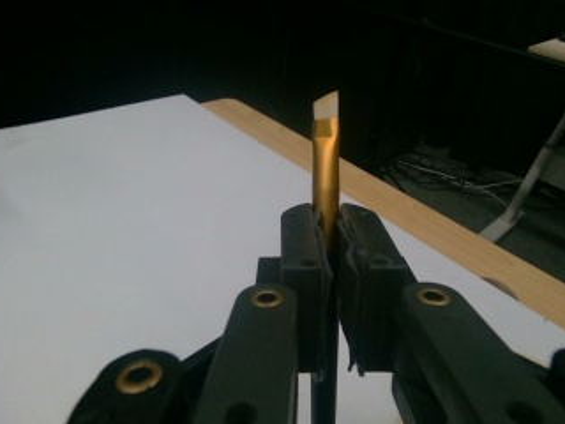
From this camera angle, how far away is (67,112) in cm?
112.8

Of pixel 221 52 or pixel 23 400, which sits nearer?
pixel 23 400

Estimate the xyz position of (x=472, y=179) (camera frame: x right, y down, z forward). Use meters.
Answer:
(0.957, -0.165, 1.902)

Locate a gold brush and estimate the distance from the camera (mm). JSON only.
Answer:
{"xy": [325, 166], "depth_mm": 89}

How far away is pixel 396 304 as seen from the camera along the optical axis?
0.237 feet

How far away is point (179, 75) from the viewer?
1.335m

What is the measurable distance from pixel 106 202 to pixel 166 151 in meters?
0.122

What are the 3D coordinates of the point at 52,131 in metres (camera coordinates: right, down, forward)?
(-0.297, -0.104, 0.500)

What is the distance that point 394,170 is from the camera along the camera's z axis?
6.172 feet

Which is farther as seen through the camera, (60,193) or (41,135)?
(41,135)

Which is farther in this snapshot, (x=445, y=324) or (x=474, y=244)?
(x=474, y=244)

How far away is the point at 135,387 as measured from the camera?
53mm

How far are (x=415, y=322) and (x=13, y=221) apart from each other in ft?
1.349

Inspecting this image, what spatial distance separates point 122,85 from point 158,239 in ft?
3.332

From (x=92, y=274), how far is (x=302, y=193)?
0.786ft

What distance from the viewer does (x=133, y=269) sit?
1.105ft

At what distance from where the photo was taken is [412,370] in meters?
0.067

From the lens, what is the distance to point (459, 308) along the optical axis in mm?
64
